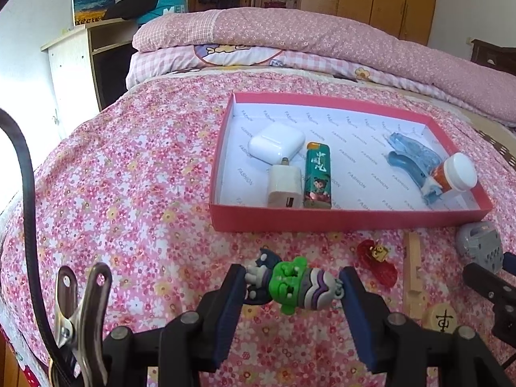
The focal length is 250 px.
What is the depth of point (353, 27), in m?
0.63
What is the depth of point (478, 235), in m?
0.18
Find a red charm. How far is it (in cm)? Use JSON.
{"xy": [370, 253], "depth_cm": 17.0}
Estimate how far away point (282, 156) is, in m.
0.21
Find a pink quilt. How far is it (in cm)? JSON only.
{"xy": [122, 192], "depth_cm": 19.4}
